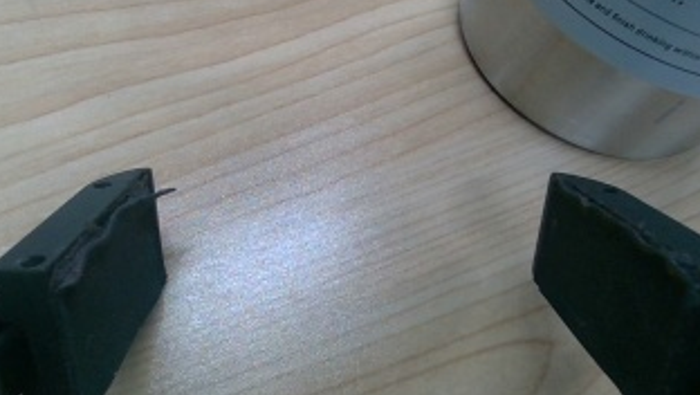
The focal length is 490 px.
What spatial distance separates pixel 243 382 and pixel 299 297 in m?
0.02

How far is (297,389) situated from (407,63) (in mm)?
95

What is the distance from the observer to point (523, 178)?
0.434 feet

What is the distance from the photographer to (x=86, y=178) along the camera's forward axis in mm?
107

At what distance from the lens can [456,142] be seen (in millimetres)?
134

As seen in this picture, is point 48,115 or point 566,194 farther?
point 48,115

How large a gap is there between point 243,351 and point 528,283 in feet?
0.22

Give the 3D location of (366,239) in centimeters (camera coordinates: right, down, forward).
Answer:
(0.4, 1.0, 11.4)

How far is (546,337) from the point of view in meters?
0.11

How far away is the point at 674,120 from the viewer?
5.07 inches

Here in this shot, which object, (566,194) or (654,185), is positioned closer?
(566,194)

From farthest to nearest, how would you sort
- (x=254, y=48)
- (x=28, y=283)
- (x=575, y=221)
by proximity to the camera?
(x=254, y=48) > (x=575, y=221) > (x=28, y=283)

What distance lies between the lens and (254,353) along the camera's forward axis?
97 millimetres

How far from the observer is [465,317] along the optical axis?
110mm

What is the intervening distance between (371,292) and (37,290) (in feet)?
0.22

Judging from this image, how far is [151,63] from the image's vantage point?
0.413ft

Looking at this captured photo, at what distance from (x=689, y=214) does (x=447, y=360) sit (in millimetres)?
85

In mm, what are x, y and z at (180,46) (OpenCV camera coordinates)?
(-46, -41, 130)

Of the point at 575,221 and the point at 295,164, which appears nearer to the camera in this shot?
the point at 575,221

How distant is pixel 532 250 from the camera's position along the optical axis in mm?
122

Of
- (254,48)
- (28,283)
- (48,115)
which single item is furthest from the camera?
(254,48)

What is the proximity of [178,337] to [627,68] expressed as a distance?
0.12m

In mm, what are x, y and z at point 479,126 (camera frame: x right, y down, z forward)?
(36, -20, 138)
